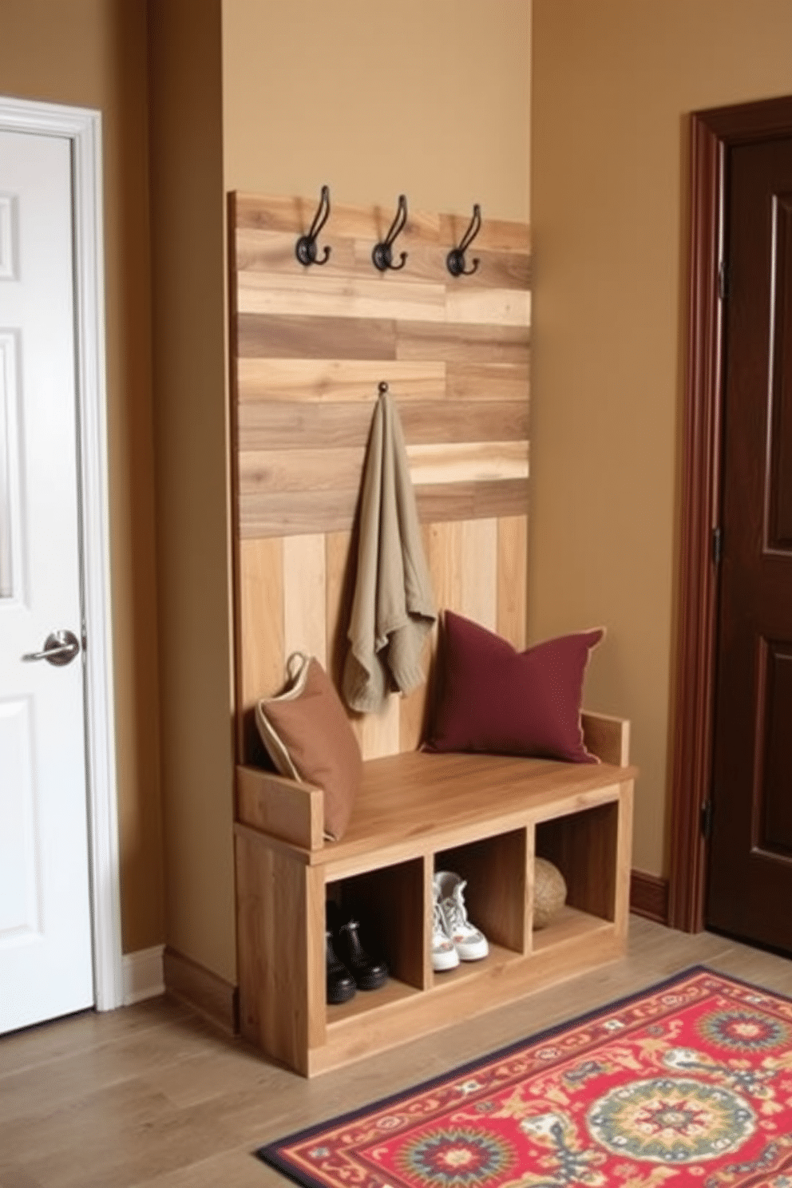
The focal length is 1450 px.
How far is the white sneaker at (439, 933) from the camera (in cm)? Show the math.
Opposite edges: (434, 898), (452, 969)
Real span parallel to the image plane ≈ 17.1 cm
Span in the image = √((452 − 434)² + (969 − 898)²) = 73 px
Depth = focal length × real span / span in the image = 1450 × 17.1 / 73 = 339.7 cm
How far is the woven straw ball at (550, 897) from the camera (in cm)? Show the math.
Opposite edges: (542, 857), (541, 928)
Real span parallel to the image plane ≈ 17.8 cm
Span in the image = √((542 − 541)² + (928 − 857)²) = 71 px
Depth = focal length × real span / span in the image = 1450 × 17.8 / 71 = 363.5 cm
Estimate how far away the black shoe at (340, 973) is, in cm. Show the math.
Opposite edges: (331, 931), (333, 1004)
Real span parallel to the image plane ≈ 16.2 cm
Span in the image = √((333 − 331)² + (1004 − 931)²) = 73 px
Depth = focal length × real span / span in the image = 1450 × 16.2 / 73 = 321.8 cm
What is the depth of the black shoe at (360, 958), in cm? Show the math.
Opposite edges: (346, 922), (377, 988)
Real span parallel to the image plane ≈ 16.8 cm
Span in the image = √((377 − 346)² + (988 − 922)²) = 73 px
Depth = focal length × real span / span in the image = 1450 × 16.8 / 73 = 333.7 cm
